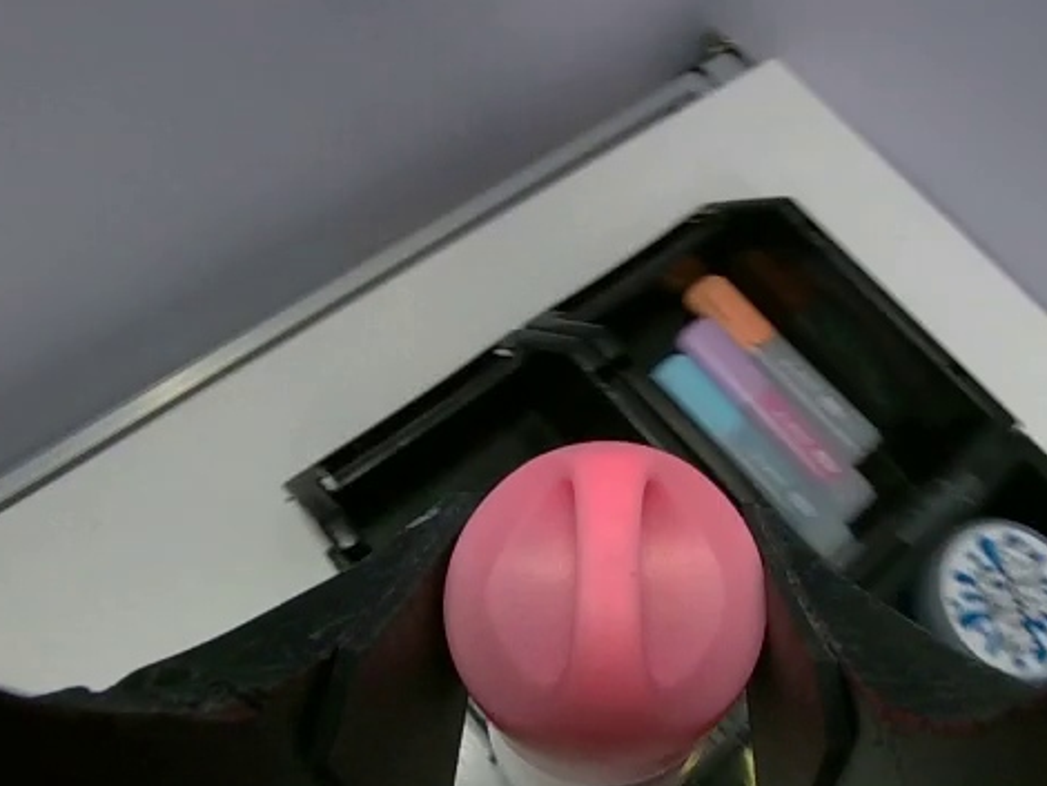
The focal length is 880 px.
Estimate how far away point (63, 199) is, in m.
0.318
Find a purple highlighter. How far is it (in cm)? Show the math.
Location: (702, 339)
Edges: (690, 326), (865, 506)
Size in pixels = √((865 − 690)² + (506 − 326)²) = 251 px
Physical size ≈ 11.9 cm
Depth = focal length × physical size / size in pixels = 880 × 11.9 / 251 = 41.7 cm
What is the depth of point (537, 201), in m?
0.464
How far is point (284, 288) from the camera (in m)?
0.442
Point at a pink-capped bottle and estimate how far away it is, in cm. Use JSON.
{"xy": [604, 595], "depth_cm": 10.0}
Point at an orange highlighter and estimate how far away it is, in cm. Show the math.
Location: (713, 297)
Edges: (696, 281), (867, 453)
Size in pixels = √((867 − 696)² + (453 − 281)²) = 243 px
Physical size ≈ 12.0 cm
Depth = focal length × physical size / size in pixels = 880 × 12.0 / 243 = 43.5 cm
